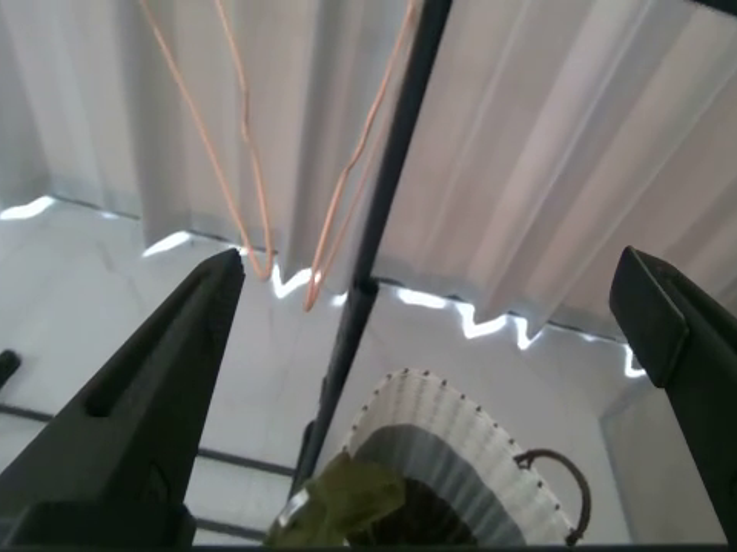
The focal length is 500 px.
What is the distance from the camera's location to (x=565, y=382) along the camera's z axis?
1503 mm

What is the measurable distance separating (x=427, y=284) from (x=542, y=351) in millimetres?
428

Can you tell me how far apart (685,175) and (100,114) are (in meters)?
1.485

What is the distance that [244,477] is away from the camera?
3.673 ft

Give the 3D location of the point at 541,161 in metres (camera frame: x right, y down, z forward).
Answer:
(0.426, -0.282, 1.204)

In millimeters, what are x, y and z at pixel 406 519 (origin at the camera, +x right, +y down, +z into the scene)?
(79, 505, 1024)

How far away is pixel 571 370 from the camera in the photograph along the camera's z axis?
154.1 cm

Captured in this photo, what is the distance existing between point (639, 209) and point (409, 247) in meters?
0.628

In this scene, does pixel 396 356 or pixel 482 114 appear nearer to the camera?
pixel 482 114

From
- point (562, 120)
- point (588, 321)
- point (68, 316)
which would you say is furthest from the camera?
point (588, 321)

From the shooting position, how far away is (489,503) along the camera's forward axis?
0.903 meters

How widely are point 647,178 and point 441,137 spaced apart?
0.502 metres

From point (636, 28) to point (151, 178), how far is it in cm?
120.7

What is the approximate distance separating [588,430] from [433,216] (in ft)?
2.505

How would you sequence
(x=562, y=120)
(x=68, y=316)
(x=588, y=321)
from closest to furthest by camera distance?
(x=562, y=120) < (x=68, y=316) < (x=588, y=321)

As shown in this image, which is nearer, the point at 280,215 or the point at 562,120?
the point at 562,120

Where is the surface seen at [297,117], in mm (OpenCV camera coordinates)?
(-175, -391, 1231)

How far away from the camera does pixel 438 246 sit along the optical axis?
145.4 cm

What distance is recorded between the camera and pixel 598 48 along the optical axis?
100.2cm

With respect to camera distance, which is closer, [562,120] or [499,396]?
[562,120]

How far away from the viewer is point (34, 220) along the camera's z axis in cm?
149.2

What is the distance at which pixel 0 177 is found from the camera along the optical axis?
4.628 feet

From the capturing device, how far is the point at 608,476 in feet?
4.321
